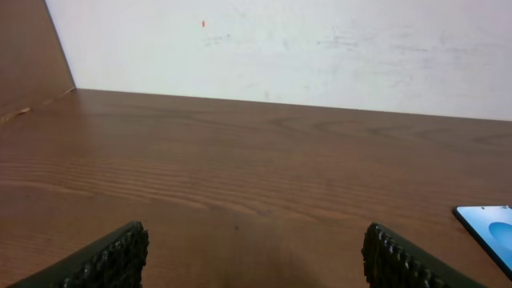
Is the phone near (486, 220) less than 54 cm away from the gripper tips or not? Write 1 for yes and 0 for no.

1

